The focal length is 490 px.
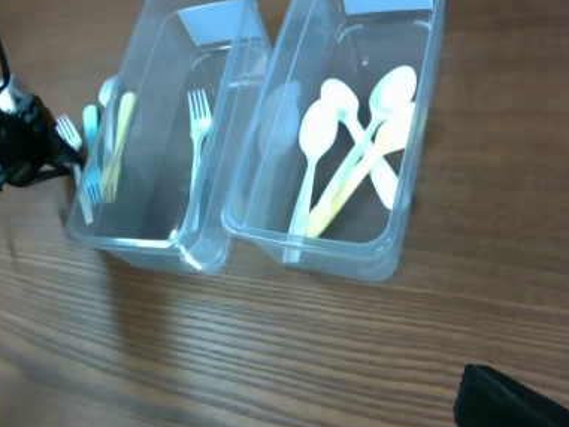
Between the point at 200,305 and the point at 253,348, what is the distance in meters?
0.068

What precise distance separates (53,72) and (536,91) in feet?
2.068

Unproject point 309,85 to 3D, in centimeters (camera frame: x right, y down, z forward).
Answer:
(2.4, -13.1, 50.1)

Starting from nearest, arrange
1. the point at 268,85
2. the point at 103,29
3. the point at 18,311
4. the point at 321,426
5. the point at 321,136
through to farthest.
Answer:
the point at 321,426 < the point at 268,85 < the point at 321,136 < the point at 18,311 < the point at 103,29

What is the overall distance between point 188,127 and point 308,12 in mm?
184

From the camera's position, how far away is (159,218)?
51.7cm

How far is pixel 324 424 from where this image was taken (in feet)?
1.261

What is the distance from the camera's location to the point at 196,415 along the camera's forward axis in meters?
0.415

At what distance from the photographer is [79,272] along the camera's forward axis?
0.518m

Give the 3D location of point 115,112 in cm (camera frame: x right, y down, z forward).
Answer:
(-17.6, -10.5, 48.5)

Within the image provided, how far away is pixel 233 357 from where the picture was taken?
16.83 inches

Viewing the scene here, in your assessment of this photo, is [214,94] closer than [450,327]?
No

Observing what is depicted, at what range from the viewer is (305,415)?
1.283 feet

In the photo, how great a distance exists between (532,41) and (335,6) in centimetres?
19.1

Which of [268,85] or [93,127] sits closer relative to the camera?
[268,85]

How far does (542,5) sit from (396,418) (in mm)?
404

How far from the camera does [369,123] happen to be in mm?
486

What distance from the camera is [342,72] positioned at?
521 millimetres

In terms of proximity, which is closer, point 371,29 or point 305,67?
point 305,67

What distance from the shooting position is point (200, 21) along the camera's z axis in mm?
559

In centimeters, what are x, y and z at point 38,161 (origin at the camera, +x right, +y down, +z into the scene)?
(-27.2, -5.7, 50.3)

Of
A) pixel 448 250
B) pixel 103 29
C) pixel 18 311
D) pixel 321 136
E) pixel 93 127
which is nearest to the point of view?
pixel 448 250

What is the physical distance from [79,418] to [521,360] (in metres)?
0.381
